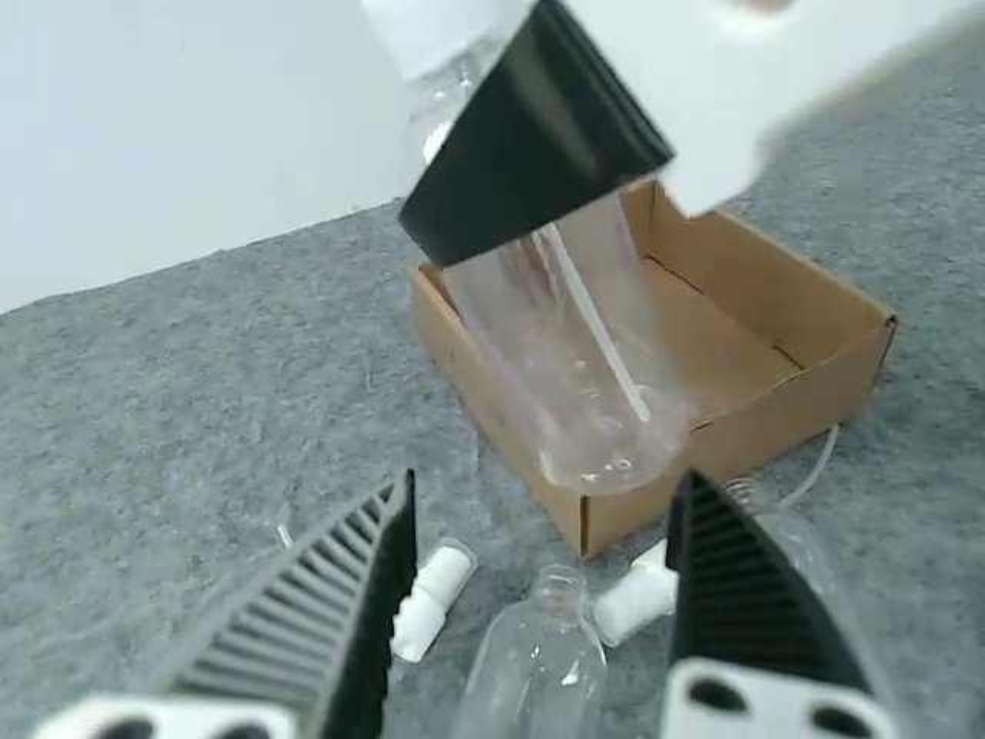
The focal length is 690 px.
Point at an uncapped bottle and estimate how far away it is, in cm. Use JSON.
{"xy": [531, 678], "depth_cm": 22.4}
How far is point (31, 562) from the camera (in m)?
0.273
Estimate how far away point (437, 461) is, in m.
0.286
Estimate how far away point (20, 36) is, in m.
0.333
